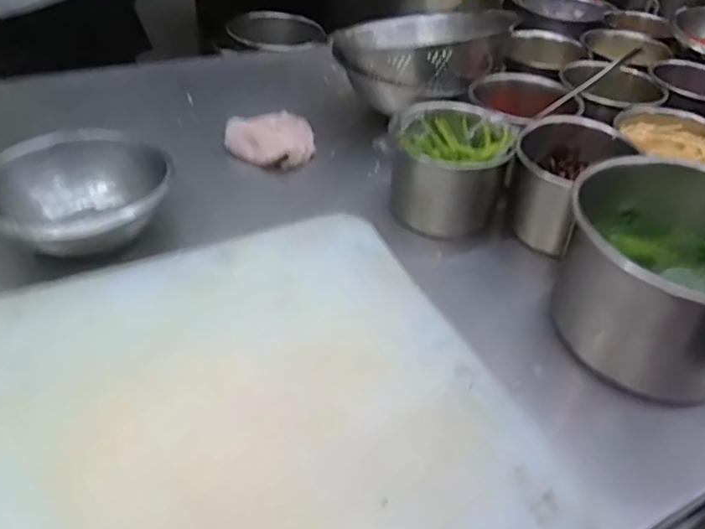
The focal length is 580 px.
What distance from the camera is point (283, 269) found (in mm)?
472

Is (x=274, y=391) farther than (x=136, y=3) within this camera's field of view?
No

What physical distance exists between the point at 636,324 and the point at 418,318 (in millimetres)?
161

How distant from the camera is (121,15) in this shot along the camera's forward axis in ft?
4.406

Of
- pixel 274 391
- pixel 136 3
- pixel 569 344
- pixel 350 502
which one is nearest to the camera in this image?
pixel 350 502

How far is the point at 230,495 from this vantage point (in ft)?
1.156

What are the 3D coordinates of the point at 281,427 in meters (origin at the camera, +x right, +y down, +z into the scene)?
(-0.045, 0.104, 0.385)

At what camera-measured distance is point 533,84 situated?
641 mm

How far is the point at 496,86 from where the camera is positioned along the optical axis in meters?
0.614

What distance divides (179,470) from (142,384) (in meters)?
0.071

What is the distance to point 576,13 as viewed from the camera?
3.119 ft

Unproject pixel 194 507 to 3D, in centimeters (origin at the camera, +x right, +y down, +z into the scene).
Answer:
(-8.8, 13.7, 34.3)

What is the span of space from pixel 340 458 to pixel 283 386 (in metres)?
0.063

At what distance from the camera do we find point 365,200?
0.599 metres

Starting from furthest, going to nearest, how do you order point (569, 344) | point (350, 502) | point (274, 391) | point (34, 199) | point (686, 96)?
point (686, 96), point (34, 199), point (569, 344), point (274, 391), point (350, 502)

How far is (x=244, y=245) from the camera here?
498 mm

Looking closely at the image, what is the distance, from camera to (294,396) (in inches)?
15.69

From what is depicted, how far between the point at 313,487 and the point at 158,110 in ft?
1.730

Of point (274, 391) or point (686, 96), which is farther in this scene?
point (686, 96)

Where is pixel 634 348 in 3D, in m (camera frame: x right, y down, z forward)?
(0.209, 0.062, 0.416)

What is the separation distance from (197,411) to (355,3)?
150.1 centimetres

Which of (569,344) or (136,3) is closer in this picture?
(569,344)

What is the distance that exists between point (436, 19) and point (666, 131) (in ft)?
1.091
